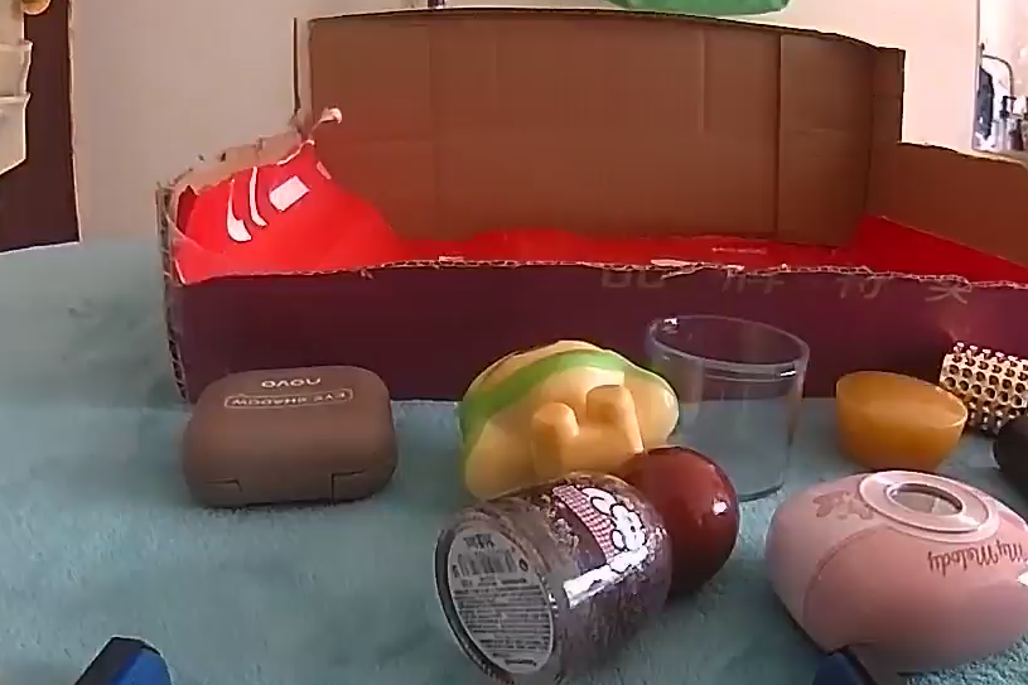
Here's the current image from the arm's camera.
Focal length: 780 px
Say the depth of the dark red ball near (685, 486).
It's roughly 0.130 metres from the lens.
I'd like to know the width of the glitter jar near (553, 578).
Best guess: 0.035 metres.
Which one's further back, the cardboard box near (580, 121) or the glitter jar near (553, 578)?
That would be the cardboard box.
